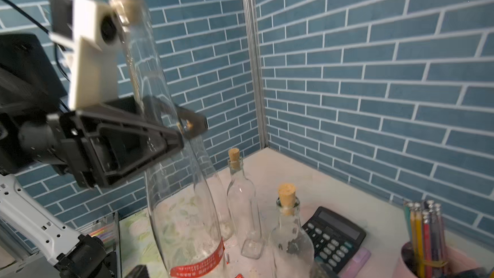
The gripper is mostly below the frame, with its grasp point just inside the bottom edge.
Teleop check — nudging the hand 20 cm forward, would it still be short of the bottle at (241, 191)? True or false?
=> true
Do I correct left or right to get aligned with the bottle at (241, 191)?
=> Looks like right.
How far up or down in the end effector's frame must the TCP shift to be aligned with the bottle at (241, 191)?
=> The gripper should go 14.6 cm down.
